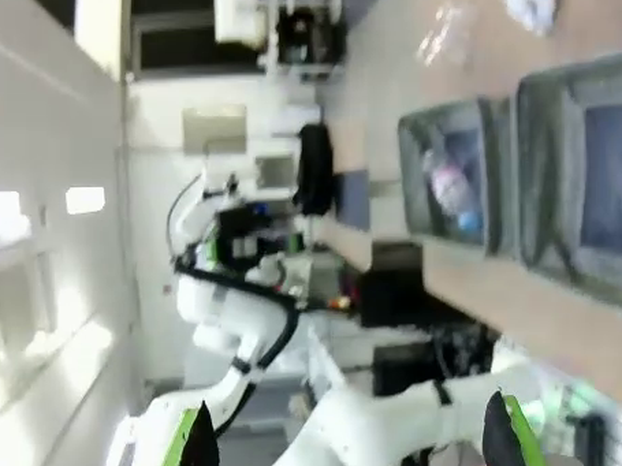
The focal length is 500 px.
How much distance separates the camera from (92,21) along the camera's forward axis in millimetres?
4399

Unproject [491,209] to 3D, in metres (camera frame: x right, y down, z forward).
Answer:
(0.232, -0.033, 0.624)

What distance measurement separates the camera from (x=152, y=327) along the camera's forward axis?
17.268 ft

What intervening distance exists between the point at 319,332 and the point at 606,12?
8.012ft

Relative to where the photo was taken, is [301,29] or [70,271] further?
[301,29]

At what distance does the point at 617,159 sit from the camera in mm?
453

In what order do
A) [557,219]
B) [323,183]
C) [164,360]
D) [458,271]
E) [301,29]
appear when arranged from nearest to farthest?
[557,219]
[458,271]
[323,183]
[301,29]
[164,360]

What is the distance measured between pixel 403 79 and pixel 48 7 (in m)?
3.695

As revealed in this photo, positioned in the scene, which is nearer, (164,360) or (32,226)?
(32,226)

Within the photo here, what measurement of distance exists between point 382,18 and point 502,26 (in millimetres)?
3123

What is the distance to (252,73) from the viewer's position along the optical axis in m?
5.340

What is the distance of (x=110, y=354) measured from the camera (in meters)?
4.064

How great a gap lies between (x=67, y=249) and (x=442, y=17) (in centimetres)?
331.7

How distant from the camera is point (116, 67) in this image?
178.71 inches

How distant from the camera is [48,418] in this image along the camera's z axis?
8.715 feet

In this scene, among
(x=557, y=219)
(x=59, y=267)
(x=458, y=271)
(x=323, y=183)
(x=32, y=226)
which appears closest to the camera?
(x=557, y=219)

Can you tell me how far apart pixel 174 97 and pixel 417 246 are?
3.858 metres

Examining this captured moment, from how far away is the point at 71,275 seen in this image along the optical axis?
11.266 ft

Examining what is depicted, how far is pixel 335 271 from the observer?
7.253 ft

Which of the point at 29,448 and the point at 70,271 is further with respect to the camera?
the point at 70,271

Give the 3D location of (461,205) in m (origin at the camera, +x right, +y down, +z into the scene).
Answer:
(0.234, -0.045, 0.765)

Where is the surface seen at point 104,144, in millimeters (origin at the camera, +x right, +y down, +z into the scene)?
(-1930, -864, 4435)

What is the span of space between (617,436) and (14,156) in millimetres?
3099
